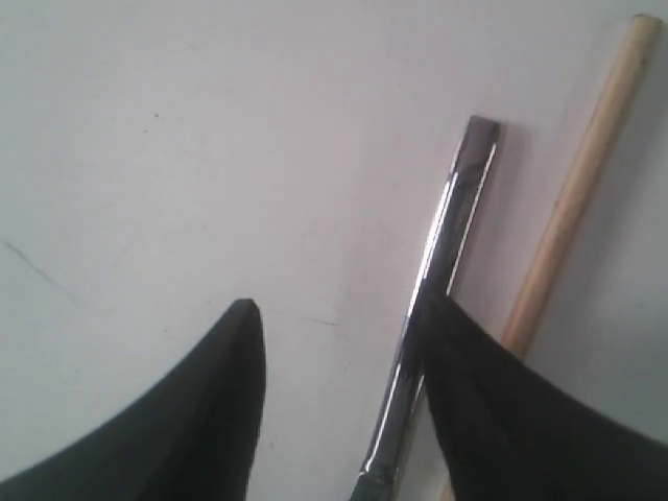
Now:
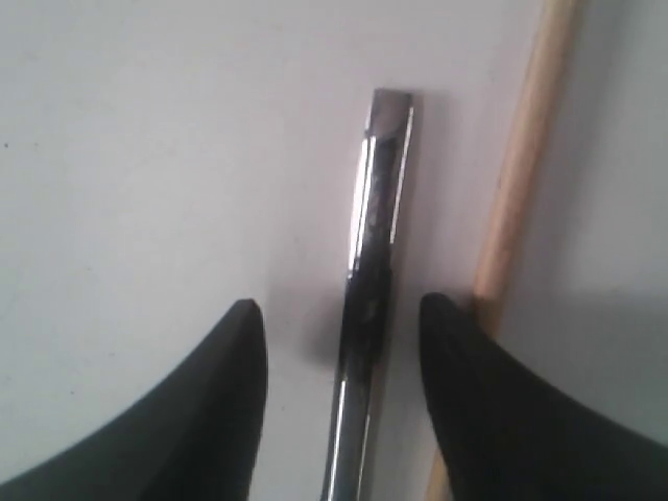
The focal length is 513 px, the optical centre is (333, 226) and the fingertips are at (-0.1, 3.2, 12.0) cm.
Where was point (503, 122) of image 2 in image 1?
[568, 157]
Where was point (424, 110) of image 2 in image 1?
[507, 138]
